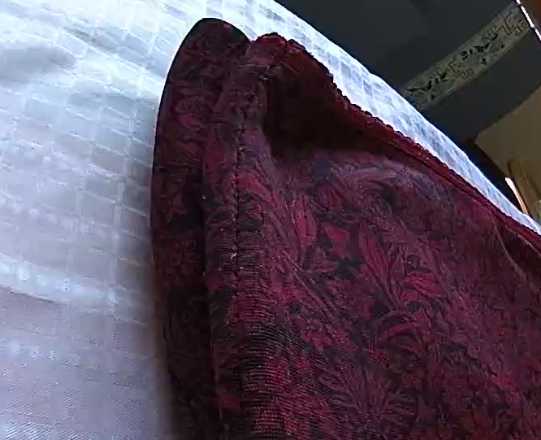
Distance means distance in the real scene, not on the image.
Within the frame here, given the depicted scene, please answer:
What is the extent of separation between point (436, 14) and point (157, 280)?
47.66 inches

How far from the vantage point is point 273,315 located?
11.3 centimetres

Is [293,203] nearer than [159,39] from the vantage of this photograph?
Yes

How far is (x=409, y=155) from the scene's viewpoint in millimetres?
205

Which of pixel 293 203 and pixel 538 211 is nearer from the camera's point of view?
pixel 293 203

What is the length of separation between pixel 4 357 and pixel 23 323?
0.41 inches

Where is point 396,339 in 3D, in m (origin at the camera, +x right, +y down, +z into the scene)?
(0.036, 0.034, 0.138)

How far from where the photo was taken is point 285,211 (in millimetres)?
138

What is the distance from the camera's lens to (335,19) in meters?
1.028

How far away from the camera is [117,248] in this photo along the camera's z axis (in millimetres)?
144

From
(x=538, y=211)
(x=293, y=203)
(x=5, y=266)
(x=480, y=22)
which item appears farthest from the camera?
(x=538, y=211)

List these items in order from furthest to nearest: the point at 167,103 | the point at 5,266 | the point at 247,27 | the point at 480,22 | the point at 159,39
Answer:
the point at 480,22
the point at 247,27
the point at 159,39
the point at 167,103
the point at 5,266

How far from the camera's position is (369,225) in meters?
0.160

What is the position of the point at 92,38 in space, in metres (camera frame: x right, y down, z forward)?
(-0.073, -0.078, 0.188)

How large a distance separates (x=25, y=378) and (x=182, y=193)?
2.66 inches

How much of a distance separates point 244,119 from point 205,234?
38mm

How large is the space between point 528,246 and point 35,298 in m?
0.237

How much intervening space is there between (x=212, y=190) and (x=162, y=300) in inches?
1.35

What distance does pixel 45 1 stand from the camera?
181mm

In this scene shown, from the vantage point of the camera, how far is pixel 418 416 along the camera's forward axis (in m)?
0.128

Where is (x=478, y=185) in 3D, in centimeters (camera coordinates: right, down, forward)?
(22.0, -4.4, 50.7)

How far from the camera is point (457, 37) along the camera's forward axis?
1.197 metres

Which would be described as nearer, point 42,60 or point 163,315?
point 163,315
